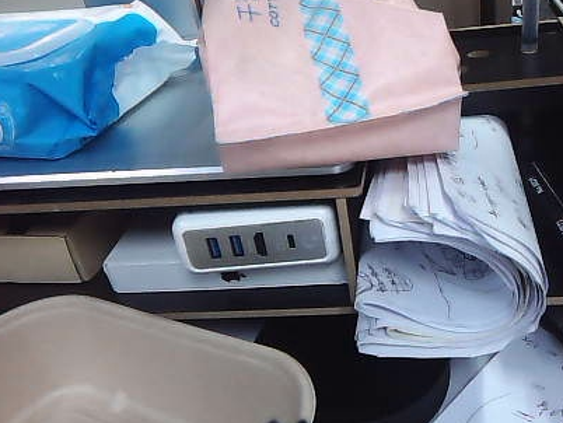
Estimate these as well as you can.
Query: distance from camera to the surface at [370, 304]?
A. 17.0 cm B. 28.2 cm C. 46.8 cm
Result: B
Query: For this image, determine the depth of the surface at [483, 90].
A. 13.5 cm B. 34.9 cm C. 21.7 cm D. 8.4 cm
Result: B
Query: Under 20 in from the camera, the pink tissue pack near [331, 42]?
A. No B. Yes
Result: B
